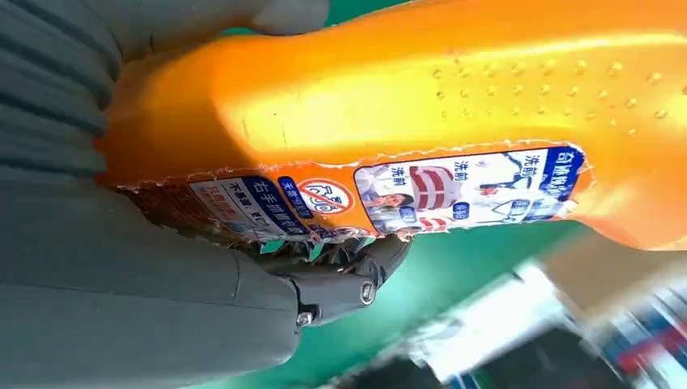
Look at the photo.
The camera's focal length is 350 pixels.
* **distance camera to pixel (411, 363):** 808 millimeters
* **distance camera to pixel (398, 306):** 589 millimeters
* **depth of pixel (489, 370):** 1712 millimeters
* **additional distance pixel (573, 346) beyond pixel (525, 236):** 1041 millimeters
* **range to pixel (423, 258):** 502 millimeters
